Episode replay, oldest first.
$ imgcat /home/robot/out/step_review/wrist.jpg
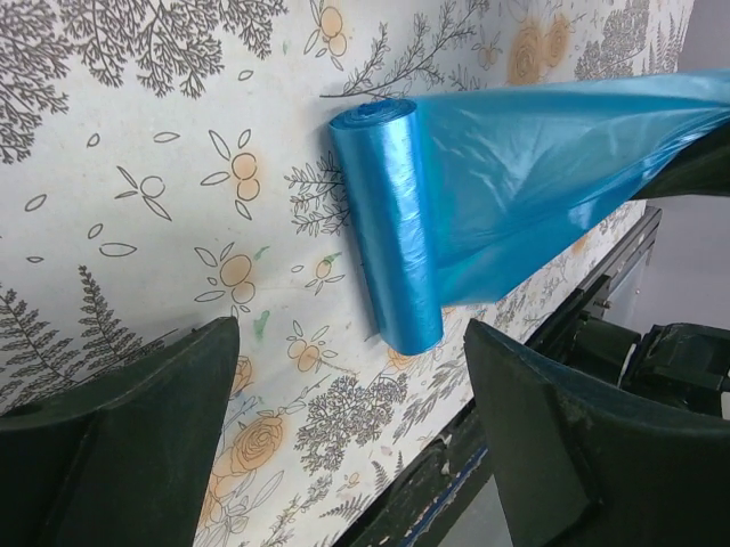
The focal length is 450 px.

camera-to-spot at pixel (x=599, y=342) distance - 461 millimetres
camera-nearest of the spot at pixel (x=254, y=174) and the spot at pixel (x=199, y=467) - the spot at pixel (x=199, y=467)
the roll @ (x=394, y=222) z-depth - 175 millimetres
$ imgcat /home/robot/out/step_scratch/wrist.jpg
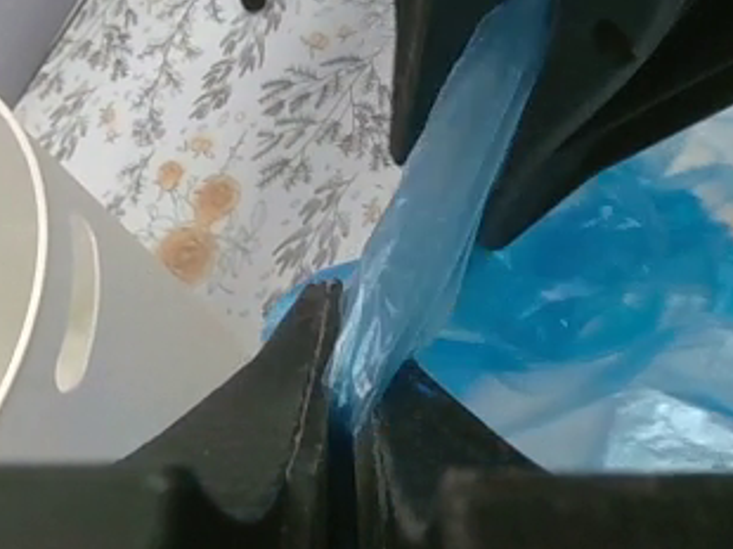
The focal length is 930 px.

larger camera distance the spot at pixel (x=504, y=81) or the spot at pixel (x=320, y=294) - the spot at pixel (x=504, y=81)
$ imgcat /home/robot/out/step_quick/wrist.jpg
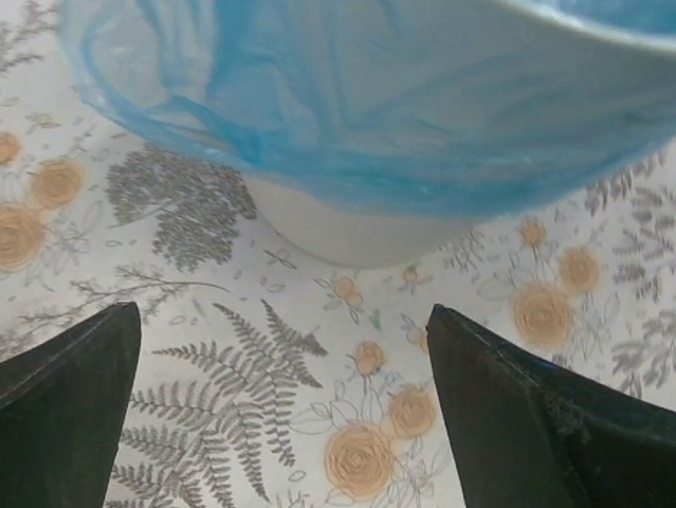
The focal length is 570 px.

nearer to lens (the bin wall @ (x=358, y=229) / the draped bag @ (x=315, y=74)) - the draped bag
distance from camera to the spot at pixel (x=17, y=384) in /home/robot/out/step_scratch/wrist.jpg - 276 millimetres
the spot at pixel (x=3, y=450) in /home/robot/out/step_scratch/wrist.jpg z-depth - 280 millimetres
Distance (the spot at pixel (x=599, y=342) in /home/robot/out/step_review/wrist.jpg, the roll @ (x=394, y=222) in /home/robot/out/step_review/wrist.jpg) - 382 millimetres
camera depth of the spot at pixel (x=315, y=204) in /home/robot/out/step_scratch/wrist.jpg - 546 millimetres
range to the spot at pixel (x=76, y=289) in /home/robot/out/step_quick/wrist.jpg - 308 millimetres
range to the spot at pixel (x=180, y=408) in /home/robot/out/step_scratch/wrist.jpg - 392 millimetres
